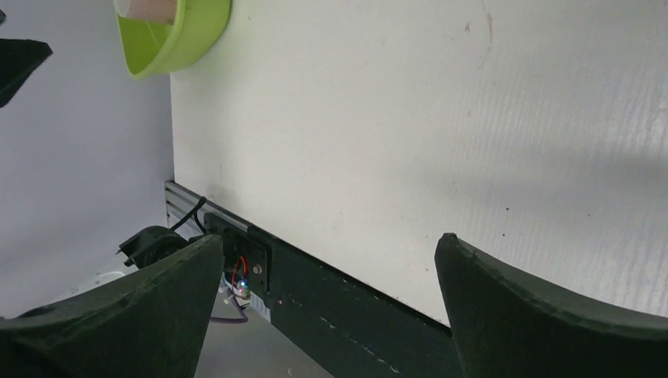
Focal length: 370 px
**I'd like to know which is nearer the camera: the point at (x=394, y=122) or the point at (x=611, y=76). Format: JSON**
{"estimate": "point at (x=611, y=76)"}

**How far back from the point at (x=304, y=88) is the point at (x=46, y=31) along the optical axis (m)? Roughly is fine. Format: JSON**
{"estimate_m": 0.20}

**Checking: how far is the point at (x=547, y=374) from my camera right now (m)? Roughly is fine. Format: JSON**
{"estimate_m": 0.07}

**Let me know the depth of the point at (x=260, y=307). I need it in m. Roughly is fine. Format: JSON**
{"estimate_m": 0.54}

